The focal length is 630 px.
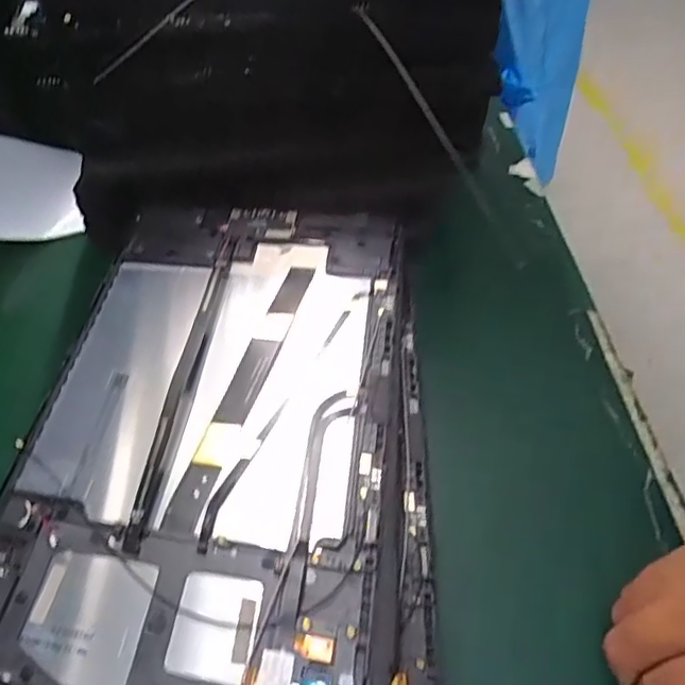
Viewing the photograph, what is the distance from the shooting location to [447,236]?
0.407 meters

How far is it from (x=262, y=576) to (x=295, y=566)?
12 mm

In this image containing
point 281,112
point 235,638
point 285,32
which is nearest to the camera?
point 235,638

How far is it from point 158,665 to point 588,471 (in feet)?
0.819

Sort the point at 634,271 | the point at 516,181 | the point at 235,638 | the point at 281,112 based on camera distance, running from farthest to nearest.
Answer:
the point at 634,271 → the point at 516,181 → the point at 281,112 → the point at 235,638

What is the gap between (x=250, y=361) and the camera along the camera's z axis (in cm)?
27.9

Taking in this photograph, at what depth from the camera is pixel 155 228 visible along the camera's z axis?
1.100 feet

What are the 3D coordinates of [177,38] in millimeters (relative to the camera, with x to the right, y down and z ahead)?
(-83, -154, 300)

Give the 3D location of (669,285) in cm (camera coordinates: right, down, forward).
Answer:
(71.8, -13.3, 147.7)

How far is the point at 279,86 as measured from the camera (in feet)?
1.066

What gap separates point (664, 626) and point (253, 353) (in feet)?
0.600

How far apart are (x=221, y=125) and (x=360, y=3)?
102 mm

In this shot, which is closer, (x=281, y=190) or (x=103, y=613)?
(x=103, y=613)

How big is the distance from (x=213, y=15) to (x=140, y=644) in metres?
0.273

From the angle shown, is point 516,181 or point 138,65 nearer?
point 138,65

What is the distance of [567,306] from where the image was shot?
0.400 metres

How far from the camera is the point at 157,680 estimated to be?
0.205 m

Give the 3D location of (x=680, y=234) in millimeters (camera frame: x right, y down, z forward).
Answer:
(746, -247, 1479)

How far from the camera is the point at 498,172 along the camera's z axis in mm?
475

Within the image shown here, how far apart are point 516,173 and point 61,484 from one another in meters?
0.382

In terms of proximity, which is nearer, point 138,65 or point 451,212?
point 138,65

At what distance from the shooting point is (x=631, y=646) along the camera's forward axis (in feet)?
0.827

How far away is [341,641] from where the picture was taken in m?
0.211
